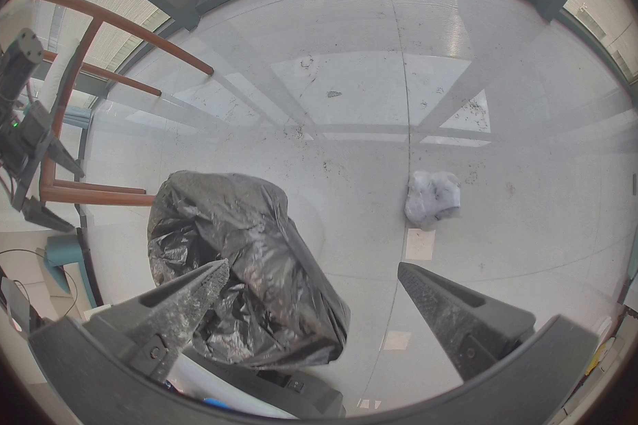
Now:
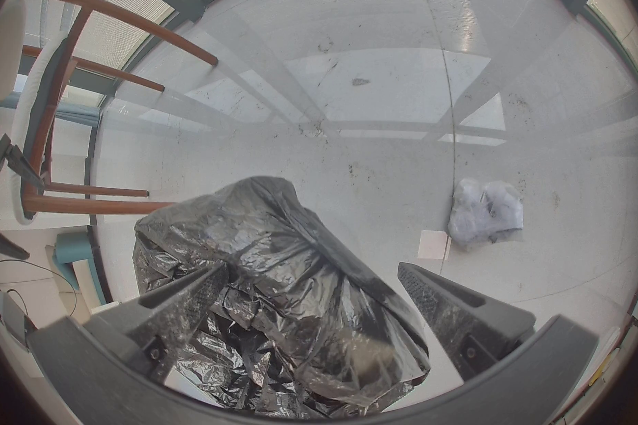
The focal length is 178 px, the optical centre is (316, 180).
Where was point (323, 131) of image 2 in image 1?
[303, 135]
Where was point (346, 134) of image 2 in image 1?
[321, 137]
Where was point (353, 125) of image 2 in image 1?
[327, 130]
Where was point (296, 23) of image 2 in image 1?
[283, 40]
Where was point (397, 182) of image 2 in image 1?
[362, 174]
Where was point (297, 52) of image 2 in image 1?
[283, 67]
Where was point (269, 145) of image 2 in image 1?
[259, 146]
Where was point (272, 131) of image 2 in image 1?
[261, 134]
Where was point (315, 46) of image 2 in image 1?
[298, 62]
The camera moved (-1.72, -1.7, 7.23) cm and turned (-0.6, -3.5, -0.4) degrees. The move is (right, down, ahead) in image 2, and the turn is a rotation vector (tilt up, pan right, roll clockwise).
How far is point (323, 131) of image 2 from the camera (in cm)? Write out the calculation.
Match in image 1: (303, 135)
Lens distortion: small
Corrected for the turn = (303, 135) rotated by (0.6, 3.5, 0.4) degrees = (314, 133)
Parallax in x = 314 - 323 = -9 px, too small to triangulate
Depth ≈ 31.4 cm
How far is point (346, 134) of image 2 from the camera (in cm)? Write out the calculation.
Match in image 1: (321, 137)
Lens distortion: small
Corrected for the turn = (321, 137) rotated by (0.6, 3.5, 0.4) degrees = (332, 135)
Parallax in x = 332 - 346 = -14 px
Pixels from centre = 332 - 316 = 16 px
Depth = (focal length × move right - pixels from centre × move ahead) / parallax = (178 × (-1.72) - 16 × 7.23) / (-14) = (-306.16 - 115.68) / (-14) = -421.84 / (-14) = 30.1 cm
